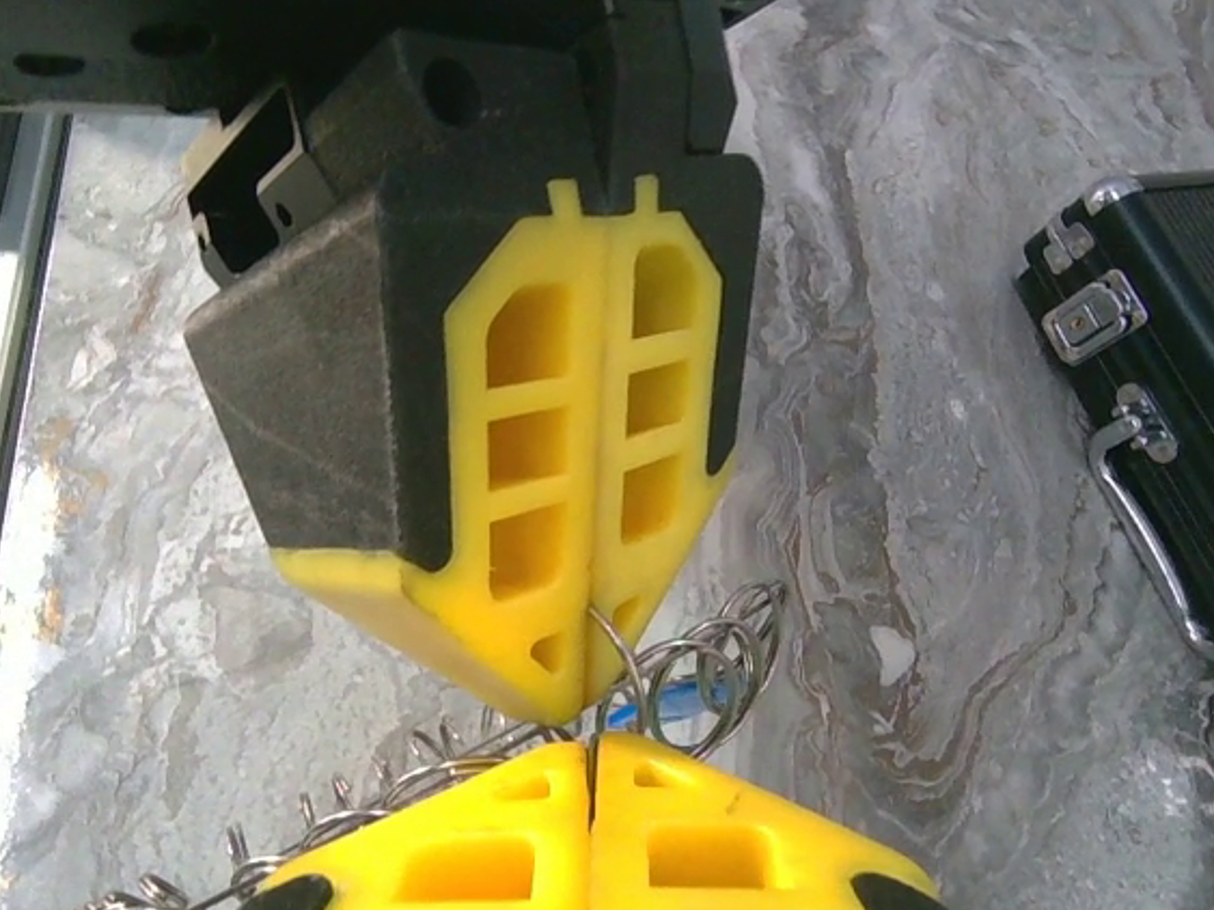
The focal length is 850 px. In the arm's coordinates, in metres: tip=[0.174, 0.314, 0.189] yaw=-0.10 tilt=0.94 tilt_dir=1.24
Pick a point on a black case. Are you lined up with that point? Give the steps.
Black case: pixel (1141, 281)
Going straight down, the gripper lands at: (413, 850)
Error right in the picture ≈ 0.272 m
Error up in the picture ≈ 0.208 m
Picture right, in the arm's axes = (cos(yaw), sin(yaw)) = (cos(-0.10), sin(-0.10)) = (0.995, -0.100)
Picture up, in the arm's axes = (-sin(yaw), cos(yaw)) = (0.100, 0.995)
Move = error right * picture right + error up * picture up = 0.272 * (0.995, -0.100) + 0.208 * (0.100, 0.995) = (0.291, 0.180) m
New position = tip + move = (0.174, 0.314) + (0.291, 0.180) = (0.465, 0.494) m
Distance to move = sqrt(0.291^2 + 0.180^2) = 0.342 m
Lined up (within 0.02 m)? 0.342 >= 0.02, so no
